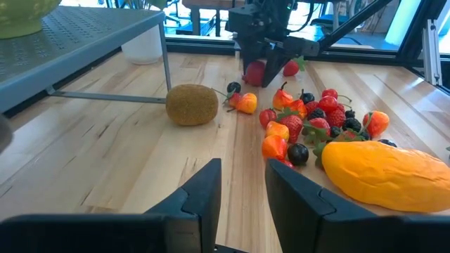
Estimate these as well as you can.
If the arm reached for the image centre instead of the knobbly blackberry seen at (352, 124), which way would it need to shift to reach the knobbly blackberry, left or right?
right
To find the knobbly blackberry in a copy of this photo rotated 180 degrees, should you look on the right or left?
left
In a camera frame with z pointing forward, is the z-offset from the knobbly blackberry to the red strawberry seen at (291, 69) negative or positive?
positive
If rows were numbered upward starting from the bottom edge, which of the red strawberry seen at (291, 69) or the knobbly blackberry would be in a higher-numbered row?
the red strawberry
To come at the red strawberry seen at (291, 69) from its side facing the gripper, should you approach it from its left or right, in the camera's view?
left
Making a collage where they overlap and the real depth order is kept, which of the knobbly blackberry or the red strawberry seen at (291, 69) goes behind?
the red strawberry
